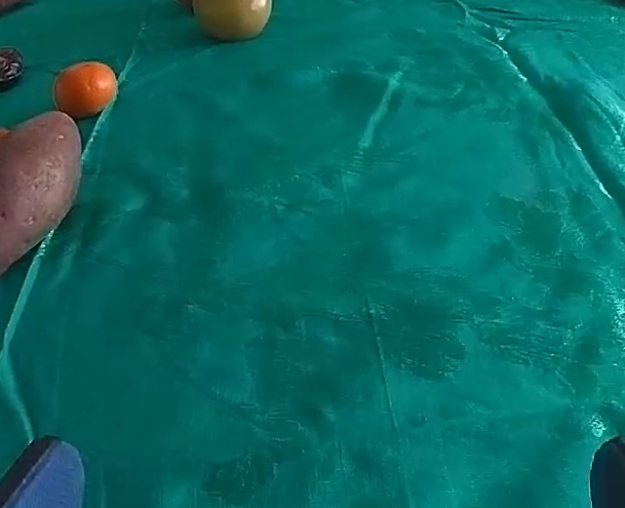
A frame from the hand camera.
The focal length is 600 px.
What's the distance between the surface at <123, 200> and the surface at <82, 445>? [metres] Answer: Roughly 0.116m.
Of the surface at <477, 238> and the surface at <367, 350>, which is a longer way from the camera? Answer: Looks like the surface at <477, 238>.
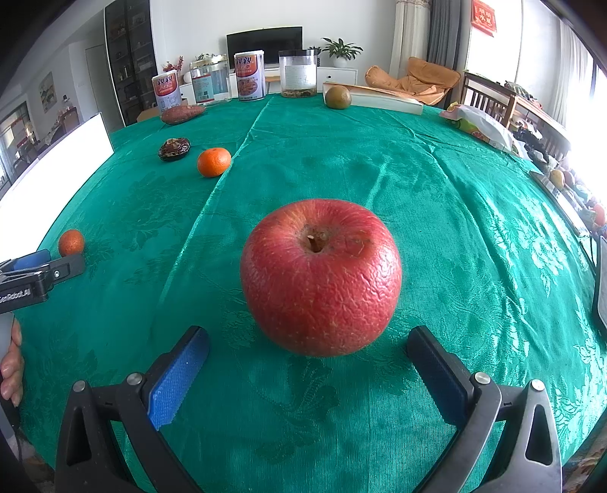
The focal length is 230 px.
What's the distance between the surface at <389, 239> and the surface at <327, 166>? [metres] Answer: Roughly 0.152m.
Of the surface at <443, 422> and the surface at <309, 162>, which is a longer way from the camera? Answer: Looks like the surface at <309, 162>.
